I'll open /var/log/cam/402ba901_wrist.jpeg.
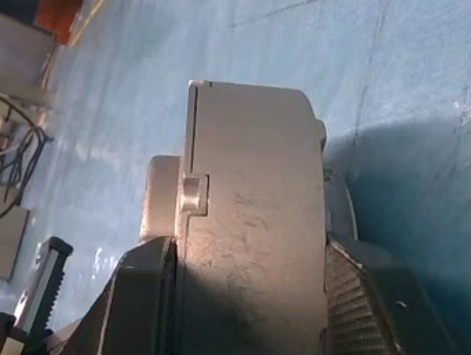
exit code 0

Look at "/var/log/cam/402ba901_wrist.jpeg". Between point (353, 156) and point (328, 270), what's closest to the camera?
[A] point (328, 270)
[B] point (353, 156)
A
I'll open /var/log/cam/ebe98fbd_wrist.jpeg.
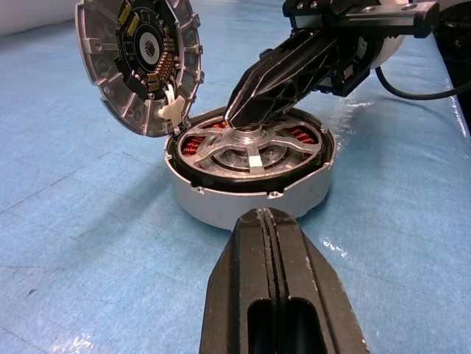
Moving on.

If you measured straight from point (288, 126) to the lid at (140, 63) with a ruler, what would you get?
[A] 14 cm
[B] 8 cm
B
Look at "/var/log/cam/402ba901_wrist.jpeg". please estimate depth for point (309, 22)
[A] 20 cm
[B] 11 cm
A
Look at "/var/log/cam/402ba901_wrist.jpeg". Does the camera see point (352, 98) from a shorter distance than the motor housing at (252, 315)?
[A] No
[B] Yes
A
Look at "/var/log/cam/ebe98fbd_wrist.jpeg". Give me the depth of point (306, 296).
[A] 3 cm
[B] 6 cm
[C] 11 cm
B
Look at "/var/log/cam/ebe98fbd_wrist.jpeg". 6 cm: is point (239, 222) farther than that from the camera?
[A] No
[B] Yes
B
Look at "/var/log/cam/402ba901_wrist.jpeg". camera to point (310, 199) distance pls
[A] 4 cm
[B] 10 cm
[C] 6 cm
B
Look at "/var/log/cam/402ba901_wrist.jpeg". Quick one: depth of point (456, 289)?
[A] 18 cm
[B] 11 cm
B
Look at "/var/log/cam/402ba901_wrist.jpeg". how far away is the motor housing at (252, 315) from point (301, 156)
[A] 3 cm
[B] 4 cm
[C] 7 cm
A
